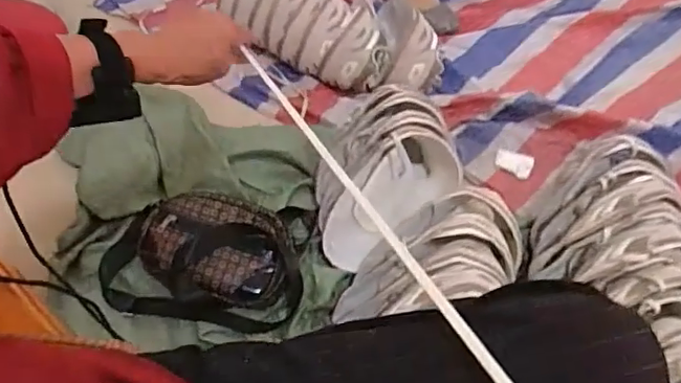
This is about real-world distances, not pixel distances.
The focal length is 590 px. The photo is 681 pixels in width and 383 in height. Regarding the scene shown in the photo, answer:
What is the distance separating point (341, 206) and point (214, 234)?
0.665ft

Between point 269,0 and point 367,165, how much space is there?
521 mm

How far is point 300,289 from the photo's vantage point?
2.949 feet

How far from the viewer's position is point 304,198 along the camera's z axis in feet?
3.216

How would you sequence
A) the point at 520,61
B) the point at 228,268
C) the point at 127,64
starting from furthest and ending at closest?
the point at 520,61
the point at 228,268
the point at 127,64

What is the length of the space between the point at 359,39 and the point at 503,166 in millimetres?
373

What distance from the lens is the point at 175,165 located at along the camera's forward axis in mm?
1097

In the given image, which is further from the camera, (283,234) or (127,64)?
(283,234)

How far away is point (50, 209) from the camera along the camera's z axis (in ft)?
3.420

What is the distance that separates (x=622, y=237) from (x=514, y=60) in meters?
0.622

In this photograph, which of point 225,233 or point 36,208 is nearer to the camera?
point 225,233

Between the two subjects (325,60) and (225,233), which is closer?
(225,233)

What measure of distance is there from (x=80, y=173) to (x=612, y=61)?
3.797 ft

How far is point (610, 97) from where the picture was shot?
1.222 m

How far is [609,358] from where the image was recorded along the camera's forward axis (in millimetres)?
394

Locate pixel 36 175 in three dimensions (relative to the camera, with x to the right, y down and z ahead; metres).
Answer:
(-0.552, -0.029, 1.065)

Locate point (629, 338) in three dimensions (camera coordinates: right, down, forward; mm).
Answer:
(194, 99, 394)

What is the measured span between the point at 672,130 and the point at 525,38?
15.56 inches

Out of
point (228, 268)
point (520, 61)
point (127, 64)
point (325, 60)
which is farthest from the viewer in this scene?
point (520, 61)

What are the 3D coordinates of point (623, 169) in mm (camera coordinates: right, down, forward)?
(447, -36, 925)

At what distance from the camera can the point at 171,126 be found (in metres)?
1.116

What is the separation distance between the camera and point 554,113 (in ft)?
3.654

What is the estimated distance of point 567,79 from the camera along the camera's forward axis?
1244 millimetres
